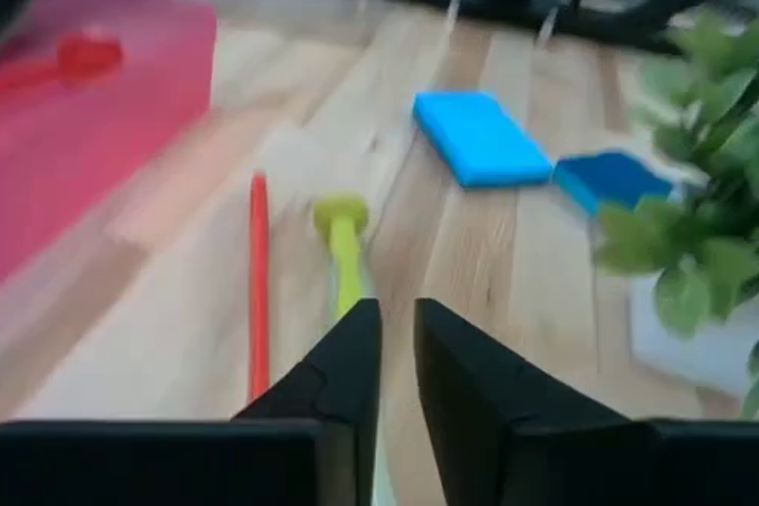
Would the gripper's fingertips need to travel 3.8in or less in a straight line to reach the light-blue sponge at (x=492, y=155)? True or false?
false
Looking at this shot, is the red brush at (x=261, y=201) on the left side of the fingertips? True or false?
true
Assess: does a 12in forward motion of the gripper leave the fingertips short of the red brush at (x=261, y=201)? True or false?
false
